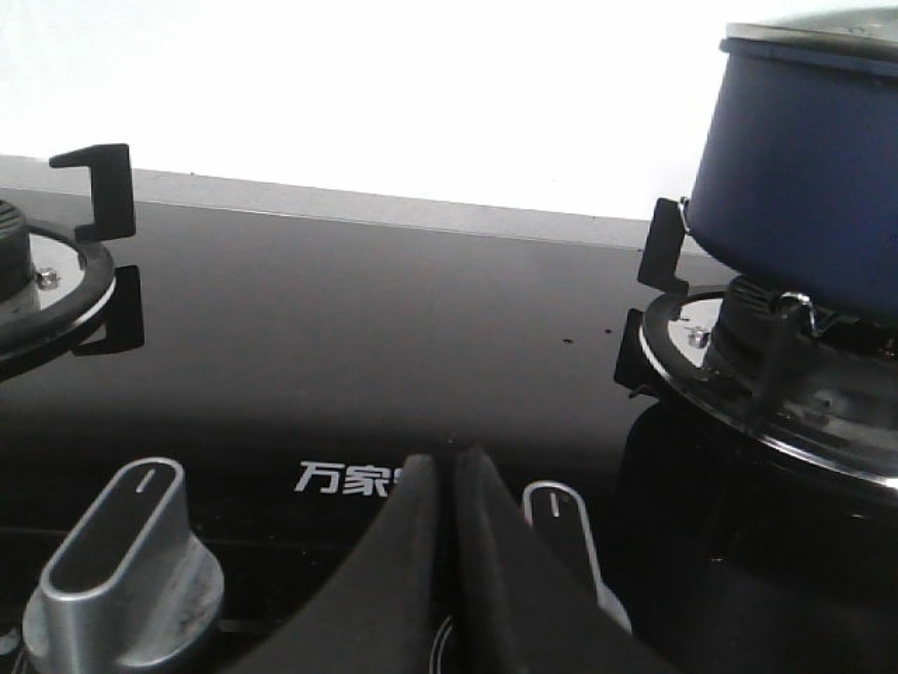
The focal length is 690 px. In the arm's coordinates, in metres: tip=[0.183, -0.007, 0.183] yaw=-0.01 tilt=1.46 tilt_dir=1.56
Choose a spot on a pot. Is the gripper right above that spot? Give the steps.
Pot: at (806, 169)
Where the gripper would land: below the picture
Offset right in the picture: about 0.127 m
Offset up in the picture: about 0.154 m
Picture right, in the arm's axes = (cos(yaw), sin(yaw)) = (cos(-0.01), sin(-0.01)) = (1.000, -0.010)
Picture up, in the arm's axes = (-sin(yaw), cos(yaw)) = (0.010, 1.000)
Move = offset right * picture right + offset up * picture up = 0.127 * (1.000, -0.010) + 0.154 * (0.010, 1.000) = (0.129, 0.153) m
Target = tip + move = (0.183, -0.007) + (0.129, 0.153) = (0.312, 0.146) m
Length of the move = sqrt(0.129^2 + 0.153^2) = 0.200 m
Lined up (within 0.02 m)? 0.200 >= 0.02, so no
